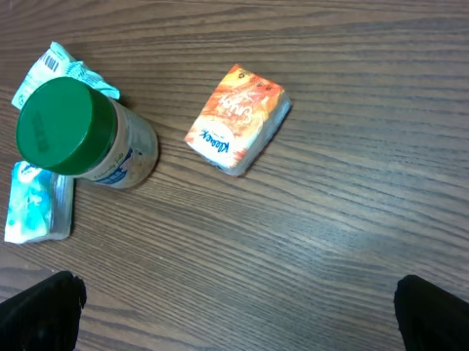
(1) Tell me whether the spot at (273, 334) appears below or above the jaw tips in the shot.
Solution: below
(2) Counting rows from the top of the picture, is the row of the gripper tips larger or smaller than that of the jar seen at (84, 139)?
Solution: larger
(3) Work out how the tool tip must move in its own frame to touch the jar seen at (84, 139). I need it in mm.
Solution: 105 mm left, 7 mm up and 122 mm forward
